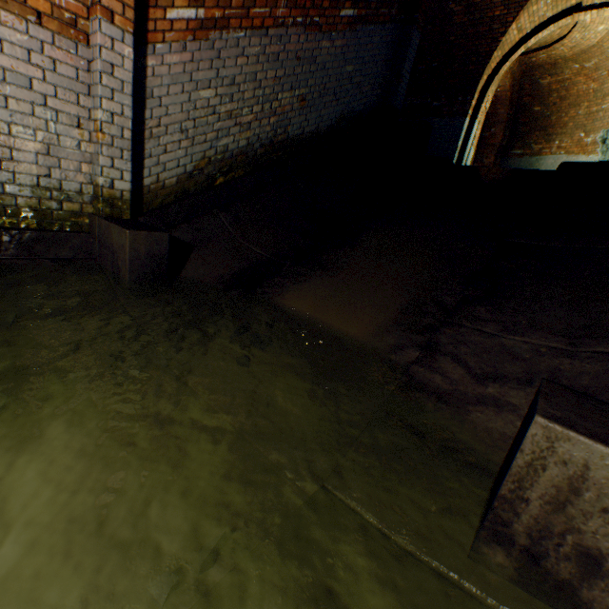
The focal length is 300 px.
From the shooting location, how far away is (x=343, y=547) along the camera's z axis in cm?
115

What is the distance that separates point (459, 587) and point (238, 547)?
2.67ft

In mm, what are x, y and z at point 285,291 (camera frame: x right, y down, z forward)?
(-178, -124, 2928)

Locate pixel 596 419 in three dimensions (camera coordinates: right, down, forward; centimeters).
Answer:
(84, 33, 87)

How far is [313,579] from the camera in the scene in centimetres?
104

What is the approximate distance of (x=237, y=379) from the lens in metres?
2.14

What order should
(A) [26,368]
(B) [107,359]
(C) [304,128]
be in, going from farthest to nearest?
(C) [304,128] → (B) [107,359] → (A) [26,368]

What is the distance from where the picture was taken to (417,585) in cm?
105

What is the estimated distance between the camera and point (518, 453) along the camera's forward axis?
2.85ft

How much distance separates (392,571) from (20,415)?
1962mm

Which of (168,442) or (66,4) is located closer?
(168,442)

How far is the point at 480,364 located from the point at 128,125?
350 cm

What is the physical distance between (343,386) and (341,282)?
1219 mm

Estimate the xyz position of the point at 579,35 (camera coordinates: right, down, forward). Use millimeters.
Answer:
(7713, -7552, 8555)

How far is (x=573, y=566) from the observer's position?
815 mm

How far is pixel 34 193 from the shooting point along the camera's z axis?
2.66 meters

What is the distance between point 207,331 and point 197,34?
3106 millimetres

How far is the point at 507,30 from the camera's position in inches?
313

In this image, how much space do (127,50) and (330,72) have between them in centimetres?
315

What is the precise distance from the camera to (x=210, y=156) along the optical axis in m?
3.72

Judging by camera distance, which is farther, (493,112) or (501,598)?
(493,112)

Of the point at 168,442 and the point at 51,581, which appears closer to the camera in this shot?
the point at 51,581

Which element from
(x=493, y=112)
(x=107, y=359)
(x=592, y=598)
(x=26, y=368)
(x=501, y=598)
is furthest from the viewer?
(x=493, y=112)
